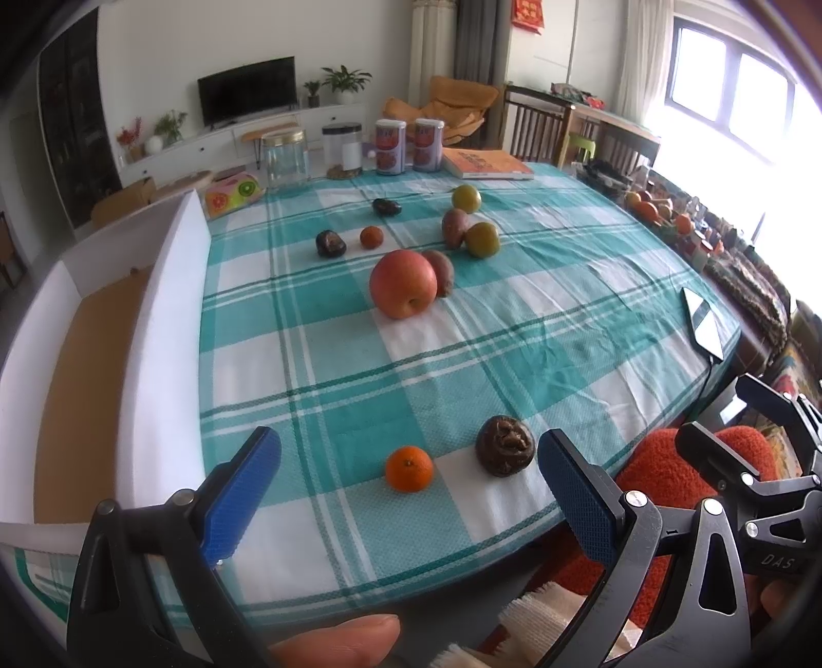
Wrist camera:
Checking the dark wrinkled fruit at (x=503, y=439) against the big red apple, the farther from the camera turns out to be the big red apple.
From where the picture was taken, the small orange at (x=409, y=467) is about 8 in away.
By my estimate, the orange book is 25 in from the camera.
